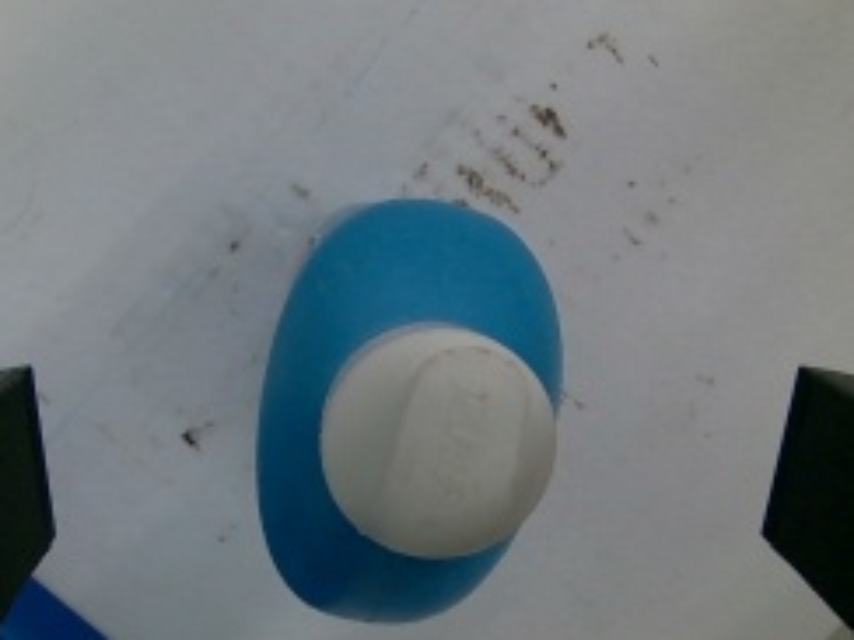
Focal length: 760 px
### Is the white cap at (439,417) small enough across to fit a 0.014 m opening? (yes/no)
no

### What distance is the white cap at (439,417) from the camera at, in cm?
9.6

